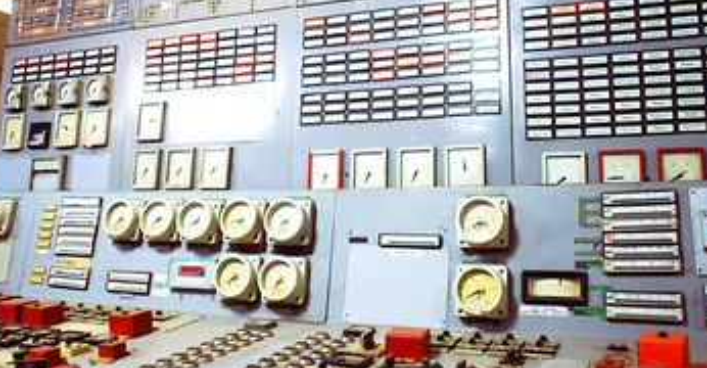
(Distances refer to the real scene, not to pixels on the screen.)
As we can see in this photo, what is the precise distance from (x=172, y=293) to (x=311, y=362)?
0.84 m

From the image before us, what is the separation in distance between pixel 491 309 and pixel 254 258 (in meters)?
0.75

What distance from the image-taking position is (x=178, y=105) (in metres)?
2.98

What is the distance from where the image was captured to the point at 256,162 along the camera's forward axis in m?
2.79

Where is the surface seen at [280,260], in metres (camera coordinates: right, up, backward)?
(-0.22, -0.23, -1.97)

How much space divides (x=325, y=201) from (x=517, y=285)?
25.0 inches

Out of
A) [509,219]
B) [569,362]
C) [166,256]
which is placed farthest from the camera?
[166,256]

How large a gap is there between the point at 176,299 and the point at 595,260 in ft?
4.17

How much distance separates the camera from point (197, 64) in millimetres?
2968

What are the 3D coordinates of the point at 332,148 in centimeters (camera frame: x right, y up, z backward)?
(-9, 15, -265)

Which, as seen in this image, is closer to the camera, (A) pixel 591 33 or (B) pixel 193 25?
(A) pixel 591 33

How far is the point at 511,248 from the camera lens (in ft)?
5.80

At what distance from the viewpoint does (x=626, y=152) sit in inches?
88.9

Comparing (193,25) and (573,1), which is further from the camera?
(193,25)

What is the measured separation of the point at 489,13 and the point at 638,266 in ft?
4.03

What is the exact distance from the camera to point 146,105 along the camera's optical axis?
3022 millimetres

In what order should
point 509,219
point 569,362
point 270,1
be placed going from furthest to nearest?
point 270,1
point 509,219
point 569,362

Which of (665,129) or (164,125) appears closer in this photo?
(665,129)

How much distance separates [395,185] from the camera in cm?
252

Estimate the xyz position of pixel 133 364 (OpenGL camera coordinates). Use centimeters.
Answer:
(-49, -40, -147)

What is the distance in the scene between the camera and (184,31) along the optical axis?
3.03 m

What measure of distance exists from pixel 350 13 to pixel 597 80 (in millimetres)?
1025

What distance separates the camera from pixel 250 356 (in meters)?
1.53
